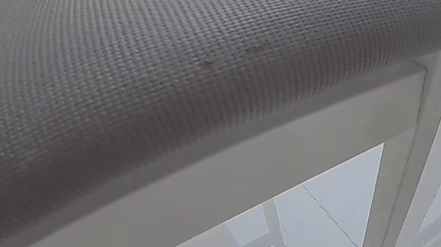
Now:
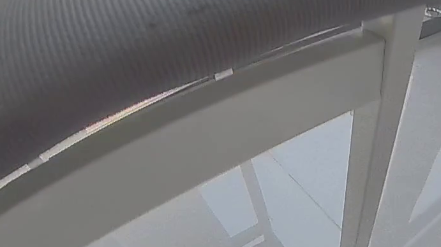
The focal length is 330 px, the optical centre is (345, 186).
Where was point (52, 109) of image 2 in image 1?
[90, 155]
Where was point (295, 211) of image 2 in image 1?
[308, 224]
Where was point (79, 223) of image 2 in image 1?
out of view
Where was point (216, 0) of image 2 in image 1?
[277, 36]
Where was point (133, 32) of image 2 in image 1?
[185, 70]
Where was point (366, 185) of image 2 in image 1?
[391, 209]
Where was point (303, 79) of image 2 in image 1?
[345, 110]
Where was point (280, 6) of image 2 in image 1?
[343, 44]
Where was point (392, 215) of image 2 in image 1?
[405, 231]
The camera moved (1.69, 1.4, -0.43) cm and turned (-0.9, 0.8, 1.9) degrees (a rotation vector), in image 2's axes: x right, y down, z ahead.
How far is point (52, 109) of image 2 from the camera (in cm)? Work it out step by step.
In image 1: (90, 155)
Lens distortion: too large to triangulate
Depth ≈ 6.7 cm
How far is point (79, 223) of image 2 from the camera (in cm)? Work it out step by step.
In image 1: out of view, so can't triangulate
Depth ≈ 11.7 cm
